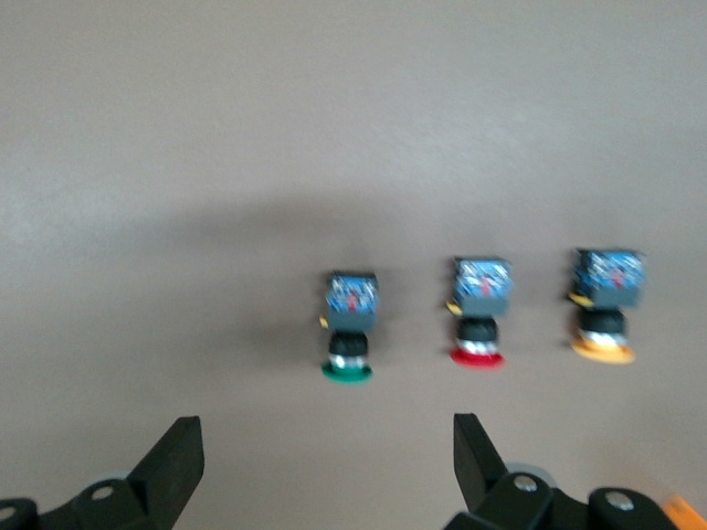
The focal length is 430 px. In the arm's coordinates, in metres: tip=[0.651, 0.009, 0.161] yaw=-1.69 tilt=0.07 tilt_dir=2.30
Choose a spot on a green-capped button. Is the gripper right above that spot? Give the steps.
Green-capped button: pixel (350, 325)
Going straight down, the gripper lands at: (348, 317)
Offset right in the picture ≈ 0.002 m
Offset up in the picture ≈ -0.006 m
Picture right, in the arm's axes = (cos(yaw), sin(yaw)) = (cos(-1.69), sin(-1.69)) = (-0.119, -0.993)
Picture up, in the arm's axes = (-sin(yaw), cos(yaw)) = (0.993, -0.119)
Move = offset right × picture right + offset up × picture up = 0.002 × (-0.119, -0.993) + (-0.006) × (0.993, -0.119) = (-0.006, -0.001) m
New position = tip + move = (0.651, 0.009) + (-0.006, -0.001) = (0.645, 0.008) m
Length of the move = √((-0.006)² + (-0.001)²) = 0.006 m
Lined up (within 0.02 m)? 0.006 < 0.02, so yes
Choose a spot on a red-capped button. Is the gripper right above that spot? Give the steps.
Red-capped button: pixel (481, 308)
Going straight down, the gripper lands at: (348, 317)
Offset right in the picture ≈ 0.092 m
Offset up in the picture ≈ 0.007 m
Picture right, in the arm's axes = (cos(yaw), sin(yaw)) = (cos(-1.69), sin(-1.69)) = (-0.119, -0.993)
Picture up, in the arm's axes = (-sin(yaw), cos(yaw)) = (0.993, -0.119)
Move = offset right × picture right + offset up × picture up = 0.092 × (-0.119, -0.993) + 0.007 × (0.993, -0.119) = (-0.004, -0.092) m
New position = tip + move = (0.651, 0.009) + (-0.004, -0.092) = (0.647, -0.083) m
Length of the move = √((-0.004)² + (-0.092)²) = 0.092 m
Lined up (within 0.02 m)? 0.092 ≥ 0.02, so no
